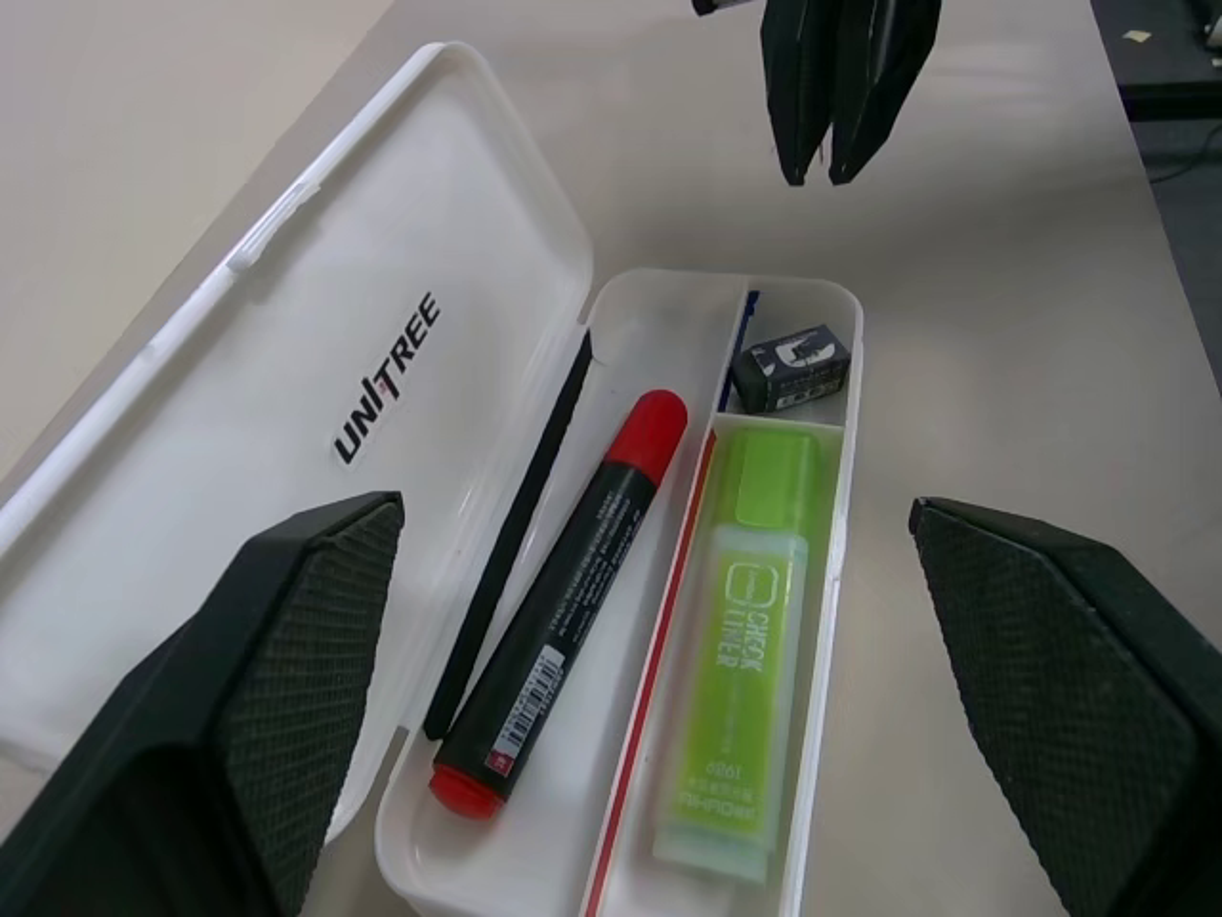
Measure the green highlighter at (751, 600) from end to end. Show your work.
True size ≈ 12.0 cm
Edges: (711, 870), (777, 430)
Size in the image = √((777 - 711)² + (870 - 430)²) = 445 px
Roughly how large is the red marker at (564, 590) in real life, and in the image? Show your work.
True size ≈ 13.6 cm
Edges: (454, 811), (663, 392)
Size in the image = √((663 - 454)² + (811 - 392)²) = 468 px
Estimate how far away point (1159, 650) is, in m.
0.06
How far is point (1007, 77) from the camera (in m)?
0.34
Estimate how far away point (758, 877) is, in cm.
16.4
